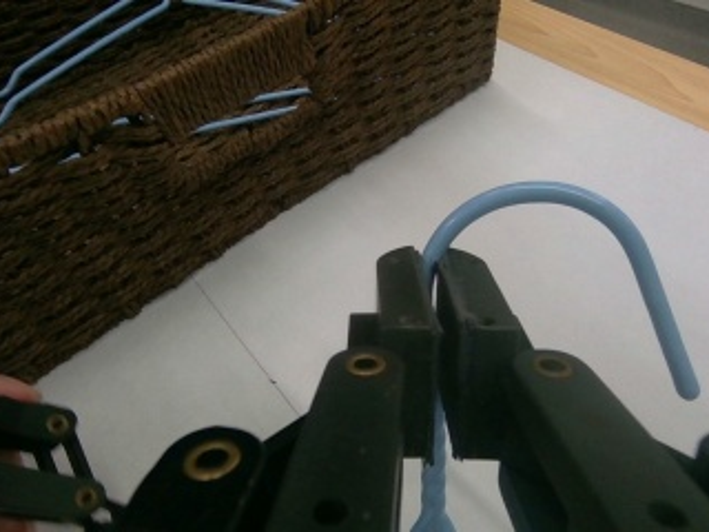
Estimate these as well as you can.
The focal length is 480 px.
the white worktop at (690, 200) range from camera: 261 millimeters
the surface at (180, 96) compared to the surface at (464, 247), nearer: the surface at (180, 96)
farther from lens, the surface at (271, 380) or the surface at (353, 247): the surface at (353, 247)
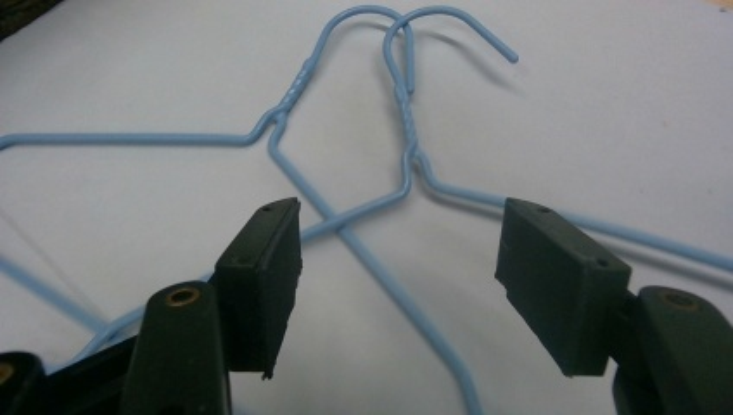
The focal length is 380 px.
the surface at (142, 116) range from camera: 194 millimeters
the surface at (137, 305) compared to the surface at (291, 277), nearer: the surface at (291, 277)
farther from lens, the surface at (201, 173) or the surface at (585, 222): the surface at (201, 173)
